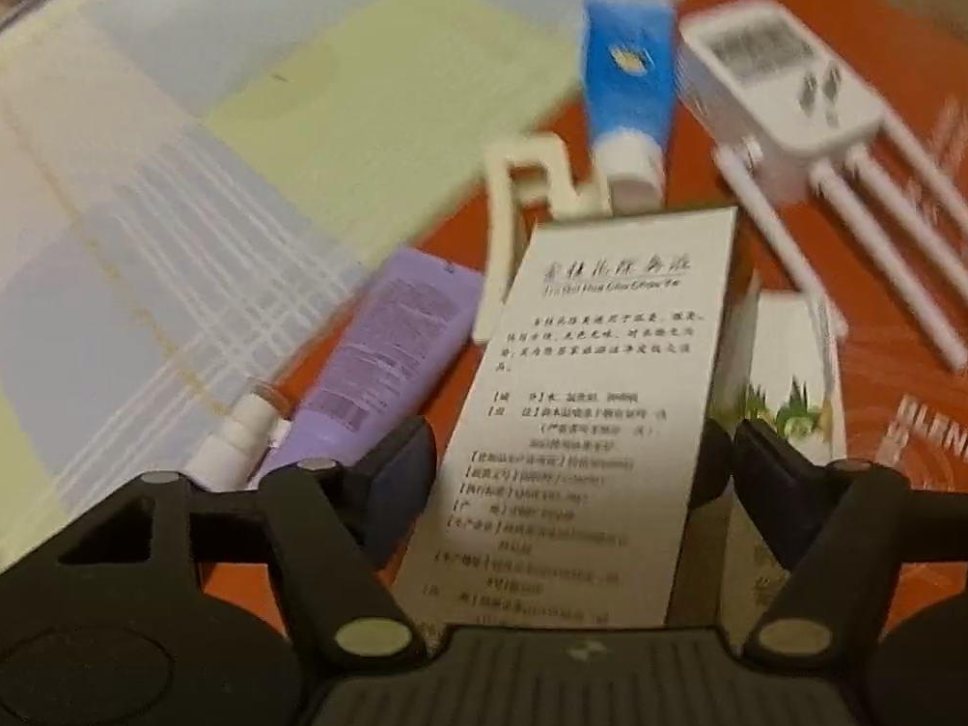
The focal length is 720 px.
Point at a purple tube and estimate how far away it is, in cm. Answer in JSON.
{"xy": [411, 324], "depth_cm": 23.4}
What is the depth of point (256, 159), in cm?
29.0
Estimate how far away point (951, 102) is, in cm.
32.1
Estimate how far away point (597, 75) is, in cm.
30.2
